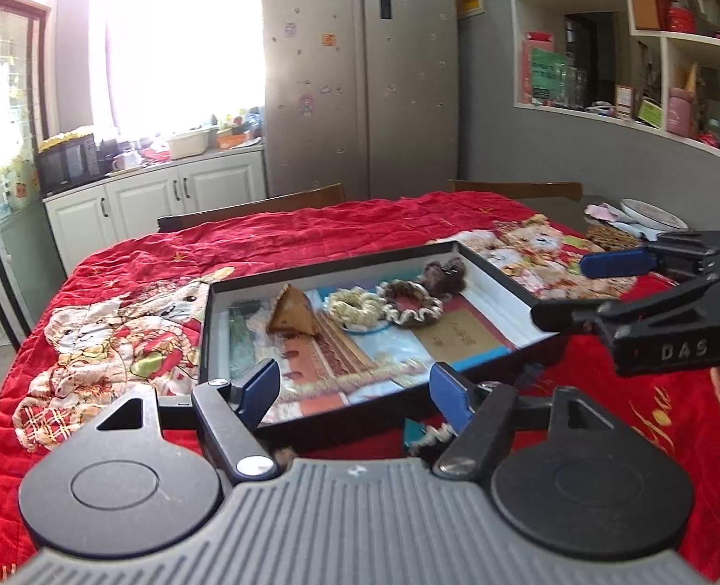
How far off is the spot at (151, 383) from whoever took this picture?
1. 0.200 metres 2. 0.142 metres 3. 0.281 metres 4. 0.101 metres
3. 0.281 metres
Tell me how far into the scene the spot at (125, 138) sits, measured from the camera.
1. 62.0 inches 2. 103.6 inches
1. 62.0 inches
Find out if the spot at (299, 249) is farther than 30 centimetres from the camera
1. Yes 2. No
1. Yes
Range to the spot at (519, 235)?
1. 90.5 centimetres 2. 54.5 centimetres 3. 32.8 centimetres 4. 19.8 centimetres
2. 54.5 centimetres
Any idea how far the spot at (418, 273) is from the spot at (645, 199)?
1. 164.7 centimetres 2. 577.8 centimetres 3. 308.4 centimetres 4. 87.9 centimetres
4. 87.9 centimetres
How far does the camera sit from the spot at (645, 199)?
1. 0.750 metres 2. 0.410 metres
1. 0.750 metres
